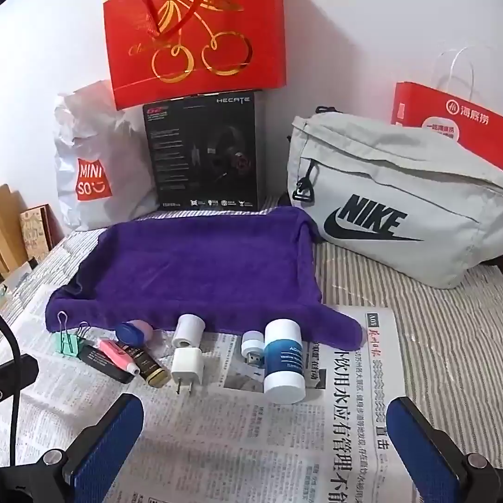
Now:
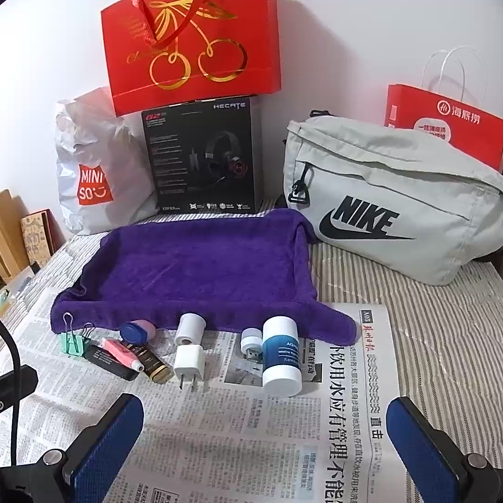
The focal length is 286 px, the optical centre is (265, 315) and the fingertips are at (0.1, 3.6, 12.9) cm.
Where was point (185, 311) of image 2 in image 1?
[183, 312]
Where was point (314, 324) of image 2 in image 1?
[319, 328]
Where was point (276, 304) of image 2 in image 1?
[279, 306]
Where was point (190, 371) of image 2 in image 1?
[188, 375]
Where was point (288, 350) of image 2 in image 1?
[291, 355]
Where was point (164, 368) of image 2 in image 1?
[160, 371]
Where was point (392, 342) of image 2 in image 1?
[399, 348]
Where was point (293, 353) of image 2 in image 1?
[296, 358]
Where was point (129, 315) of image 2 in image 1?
[125, 314]
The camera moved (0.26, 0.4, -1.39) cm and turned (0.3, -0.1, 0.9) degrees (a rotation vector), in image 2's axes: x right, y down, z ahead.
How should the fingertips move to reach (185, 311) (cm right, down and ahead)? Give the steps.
Match in image 1: (183, 312)
Lens distortion: small
Without the rotation = (183, 312) rotated by (-0.3, 0.1, -0.9) degrees = (184, 315)
Disparity in y = 315 - 311 = 4 px, too small to triangulate
Depth by eye ≈ 30.6 cm
Right of the camera ≈ -8.9 cm
Down from the camera ≈ -0.3 cm
From the fingertips = (right, down, depth) - fingertips = (-8.9, -0.3, 30.6) - (0.1, 3.6, 12.9) = (-9.0, -3.9, 17.7) cm
If I closed now, would that point be between the fingertips? no
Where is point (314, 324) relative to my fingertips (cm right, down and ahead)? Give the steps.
Match in image 1: (319, 328)
Lens distortion: small
Without the rotation = (319, 328) rotated by (-0.3, 0.1, -0.9) degrees = (320, 329)
Disparity in x = 320 - 314 = 6 px, too small to triangulate
Depth by eye ≈ 30.1 cm
Right of the camera = (x - centre x) × depth / focal length = (314 - 265) × 30.1 / 286 = 5.2 cm
Down from the camera = (y - centre y) × depth / focal length = (324 - 315) × 30.1 / 286 = 0.9 cm
From the fingertips = (right, down, depth) - fingertips = (5.2, 0.9, 30.1) - (0.1, 3.6, 12.9) = (5.1, -2.7, 17.2) cm
If I closed now, would that point be between the fingertips? no
